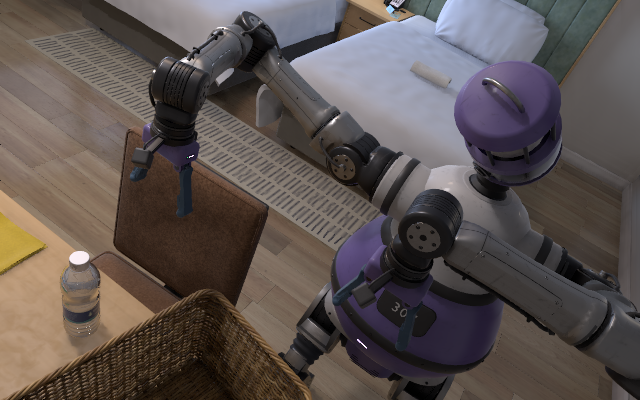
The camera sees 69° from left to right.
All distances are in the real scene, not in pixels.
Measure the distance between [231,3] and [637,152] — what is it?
3256 millimetres

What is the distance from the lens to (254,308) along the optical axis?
1960 mm

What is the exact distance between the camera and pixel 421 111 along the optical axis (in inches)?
97.40

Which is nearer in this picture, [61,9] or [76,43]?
[76,43]

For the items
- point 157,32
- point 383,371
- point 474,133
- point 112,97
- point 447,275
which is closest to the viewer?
point 474,133

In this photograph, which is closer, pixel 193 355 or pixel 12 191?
pixel 193 355

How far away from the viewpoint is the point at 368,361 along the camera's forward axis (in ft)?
4.31

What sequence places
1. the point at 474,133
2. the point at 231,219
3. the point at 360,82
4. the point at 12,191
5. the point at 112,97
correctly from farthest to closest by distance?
the point at 112,97 → the point at 360,82 → the point at 12,191 → the point at 231,219 → the point at 474,133

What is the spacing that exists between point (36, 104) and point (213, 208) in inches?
76.35

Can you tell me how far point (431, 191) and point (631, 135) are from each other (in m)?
3.86

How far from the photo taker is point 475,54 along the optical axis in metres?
3.51

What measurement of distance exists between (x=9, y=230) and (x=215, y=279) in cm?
47.8

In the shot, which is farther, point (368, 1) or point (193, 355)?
point (368, 1)

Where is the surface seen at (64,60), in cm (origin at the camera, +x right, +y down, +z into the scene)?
(-157.1, -85.8, 288.2)

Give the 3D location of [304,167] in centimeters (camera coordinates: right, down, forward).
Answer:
(-9.2, -19.4, 279.6)

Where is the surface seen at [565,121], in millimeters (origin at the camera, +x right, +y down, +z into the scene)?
(2019, -646, 3855)

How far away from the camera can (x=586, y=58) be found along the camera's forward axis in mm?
3586

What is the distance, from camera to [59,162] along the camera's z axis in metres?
2.25

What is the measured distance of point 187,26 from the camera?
2.68 m

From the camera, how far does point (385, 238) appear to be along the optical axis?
3.227 ft

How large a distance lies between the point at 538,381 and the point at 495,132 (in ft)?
6.15

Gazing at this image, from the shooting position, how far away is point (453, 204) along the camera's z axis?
1.907 feet

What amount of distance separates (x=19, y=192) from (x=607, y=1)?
3.85 m
